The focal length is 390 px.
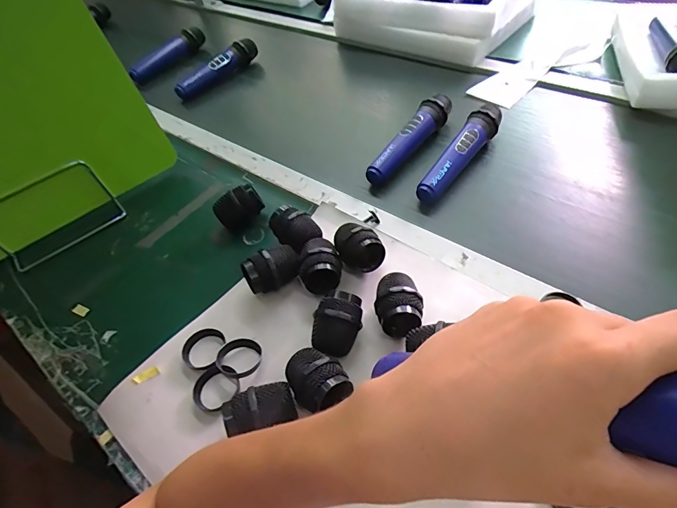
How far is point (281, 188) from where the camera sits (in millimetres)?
594

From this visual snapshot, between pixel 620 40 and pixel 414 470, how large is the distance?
84.0cm

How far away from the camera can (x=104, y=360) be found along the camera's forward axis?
46.6cm

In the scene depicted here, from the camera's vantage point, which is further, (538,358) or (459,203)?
(459,203)

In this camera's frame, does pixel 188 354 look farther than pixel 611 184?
No

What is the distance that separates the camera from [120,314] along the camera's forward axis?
1.669 ft

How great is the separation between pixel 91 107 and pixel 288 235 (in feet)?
1.062

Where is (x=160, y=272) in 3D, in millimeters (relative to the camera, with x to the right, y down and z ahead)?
(-231, 25, 540)

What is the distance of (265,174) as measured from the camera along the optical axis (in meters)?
0.618

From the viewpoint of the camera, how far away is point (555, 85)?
0.663m

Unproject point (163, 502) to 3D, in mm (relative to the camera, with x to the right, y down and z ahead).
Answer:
(-112, 161, 267)

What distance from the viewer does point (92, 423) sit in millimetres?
418

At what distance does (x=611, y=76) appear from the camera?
2.206 feet

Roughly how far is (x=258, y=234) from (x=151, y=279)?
0.147m

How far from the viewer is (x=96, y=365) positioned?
18.35 inches

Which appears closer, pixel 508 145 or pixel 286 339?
pixel 286 339

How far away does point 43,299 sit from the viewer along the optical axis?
1.759 ft

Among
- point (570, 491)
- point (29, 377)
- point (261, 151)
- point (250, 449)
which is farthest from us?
point (29, 377)

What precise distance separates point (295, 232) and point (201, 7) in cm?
105.4

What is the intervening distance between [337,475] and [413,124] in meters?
0.527

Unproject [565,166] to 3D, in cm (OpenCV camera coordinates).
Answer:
(33.2, -12.8, 54.3)

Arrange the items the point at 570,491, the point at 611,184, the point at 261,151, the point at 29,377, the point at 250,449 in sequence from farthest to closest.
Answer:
the point at 29,377
the point at 261,151
the point at 611,184
the point at 250,449
the point at 570,491

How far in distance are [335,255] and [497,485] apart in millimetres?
332
